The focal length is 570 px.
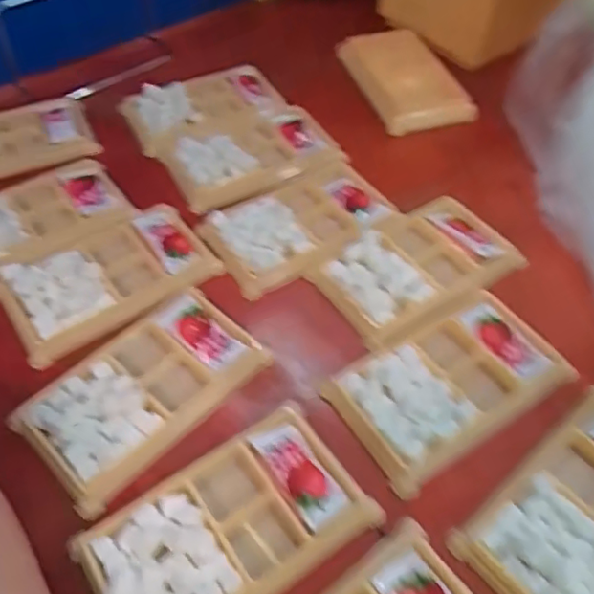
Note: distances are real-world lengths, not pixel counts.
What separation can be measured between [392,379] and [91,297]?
0.199 meters

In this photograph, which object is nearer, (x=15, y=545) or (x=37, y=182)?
(x=15, y=545)

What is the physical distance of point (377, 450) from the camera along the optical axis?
31.8cm

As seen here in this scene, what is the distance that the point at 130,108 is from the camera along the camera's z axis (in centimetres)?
52.1

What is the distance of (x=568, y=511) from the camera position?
292 mm

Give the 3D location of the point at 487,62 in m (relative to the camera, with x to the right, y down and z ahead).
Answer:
(0.188, -0.232, 0.564)

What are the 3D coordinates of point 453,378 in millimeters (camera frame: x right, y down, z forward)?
(93, 48, 341)

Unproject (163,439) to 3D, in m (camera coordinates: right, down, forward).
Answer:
(-0.075, 0.080, 0.320)

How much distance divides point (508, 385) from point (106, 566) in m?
0.240

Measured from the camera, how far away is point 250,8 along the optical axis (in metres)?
0.674

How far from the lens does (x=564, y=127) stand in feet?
1.447

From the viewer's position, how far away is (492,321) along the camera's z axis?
1.205 feet

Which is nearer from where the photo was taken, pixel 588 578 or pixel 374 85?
pixel 588 578

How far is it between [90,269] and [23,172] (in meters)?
0.137

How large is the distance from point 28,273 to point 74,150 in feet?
0.483

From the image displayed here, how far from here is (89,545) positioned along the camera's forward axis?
28.1 centimetres

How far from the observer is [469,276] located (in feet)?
1.297

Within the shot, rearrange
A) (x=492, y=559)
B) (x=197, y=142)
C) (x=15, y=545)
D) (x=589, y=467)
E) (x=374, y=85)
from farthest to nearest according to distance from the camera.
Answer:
1. (x=374, y=85)
2. (x=197, y=142)
3. (x=589, y=467)
4. (x=492, y=559)
5. (x=15, y=545)

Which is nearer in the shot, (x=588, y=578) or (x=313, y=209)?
(x=588, y=578)

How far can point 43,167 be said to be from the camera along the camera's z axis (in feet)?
1.535

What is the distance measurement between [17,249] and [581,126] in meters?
0.426

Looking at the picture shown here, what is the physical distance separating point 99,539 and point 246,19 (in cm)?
60.5

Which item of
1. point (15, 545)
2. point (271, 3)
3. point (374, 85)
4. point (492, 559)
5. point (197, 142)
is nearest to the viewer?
point (15, 545)
